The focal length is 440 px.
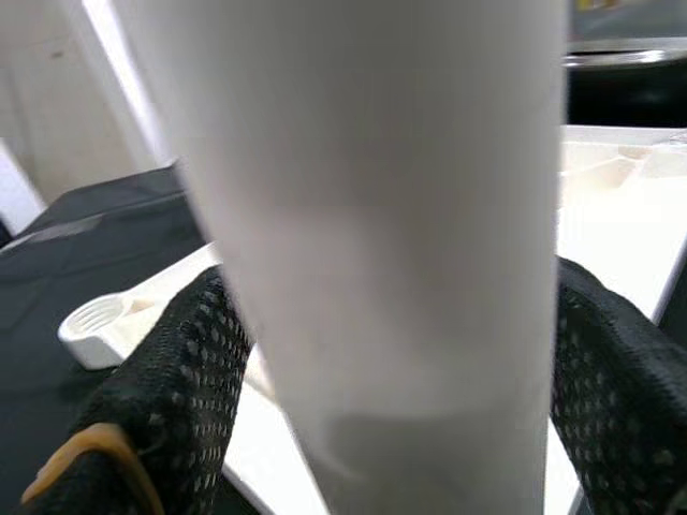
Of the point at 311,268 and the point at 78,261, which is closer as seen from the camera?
the point at 311,268

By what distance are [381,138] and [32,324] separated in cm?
47.5

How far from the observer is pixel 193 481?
6.1 cm

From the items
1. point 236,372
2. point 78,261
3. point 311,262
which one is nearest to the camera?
point 311,262

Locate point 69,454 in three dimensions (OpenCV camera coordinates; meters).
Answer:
(-0.032, 0.024, 0.052)

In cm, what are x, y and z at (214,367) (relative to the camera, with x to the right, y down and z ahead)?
(-2.0, 1.8, 6.9)

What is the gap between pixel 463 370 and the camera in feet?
0.184

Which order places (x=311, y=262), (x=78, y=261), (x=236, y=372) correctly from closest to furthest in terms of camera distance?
(x=311, y=262), (x=236, y=372), (x=78, y=261)

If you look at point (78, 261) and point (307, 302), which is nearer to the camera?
point (307, 302)

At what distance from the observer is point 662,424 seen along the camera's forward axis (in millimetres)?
54

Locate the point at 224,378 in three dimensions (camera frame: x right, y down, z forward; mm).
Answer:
(-19, 20, 71)

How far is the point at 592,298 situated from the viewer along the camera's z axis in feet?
0.227

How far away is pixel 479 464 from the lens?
6.4 centimetres

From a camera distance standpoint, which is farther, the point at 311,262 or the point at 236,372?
the point at 236,372

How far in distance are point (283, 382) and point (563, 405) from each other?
0.151 ft

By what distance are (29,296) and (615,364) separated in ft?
1.801

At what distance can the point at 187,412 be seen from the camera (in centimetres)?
6.0

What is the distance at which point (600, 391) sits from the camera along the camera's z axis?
2.46 inches

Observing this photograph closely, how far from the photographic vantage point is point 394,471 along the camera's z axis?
0.063m

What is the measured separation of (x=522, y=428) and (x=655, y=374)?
0.064 ft

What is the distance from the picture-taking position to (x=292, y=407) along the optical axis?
6.6cm

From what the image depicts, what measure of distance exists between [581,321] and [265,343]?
49mm
